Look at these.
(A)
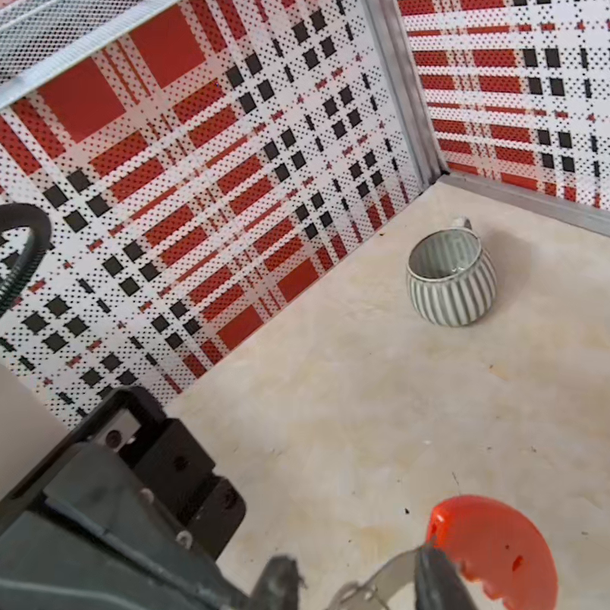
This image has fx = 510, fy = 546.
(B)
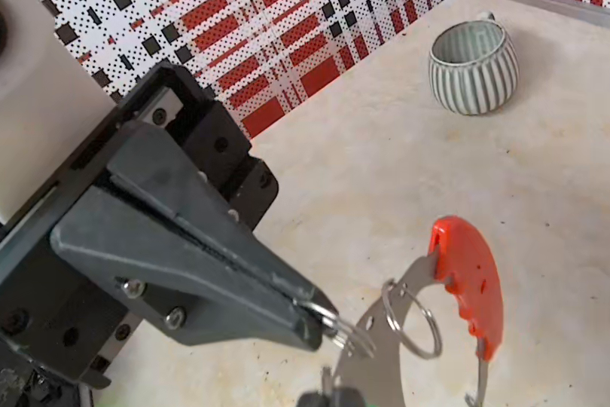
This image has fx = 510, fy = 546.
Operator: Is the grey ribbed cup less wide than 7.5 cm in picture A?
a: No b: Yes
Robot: a
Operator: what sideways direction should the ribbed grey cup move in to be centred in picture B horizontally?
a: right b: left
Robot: b
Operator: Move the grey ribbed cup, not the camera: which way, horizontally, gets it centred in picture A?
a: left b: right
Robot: a
